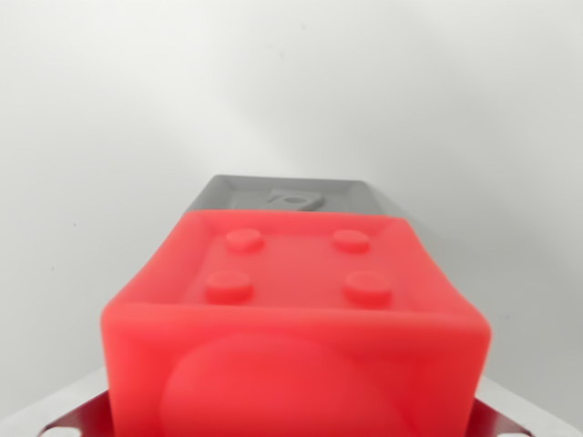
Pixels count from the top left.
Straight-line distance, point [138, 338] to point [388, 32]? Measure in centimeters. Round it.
About 13 cm, straight-line.
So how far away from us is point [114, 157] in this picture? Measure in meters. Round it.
Around 0.16 m.
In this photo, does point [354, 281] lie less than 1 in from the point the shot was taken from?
no
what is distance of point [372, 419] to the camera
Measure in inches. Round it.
It's roughly 3 in from the lens.
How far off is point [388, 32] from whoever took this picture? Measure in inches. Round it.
It's 6 in away.
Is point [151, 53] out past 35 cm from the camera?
no
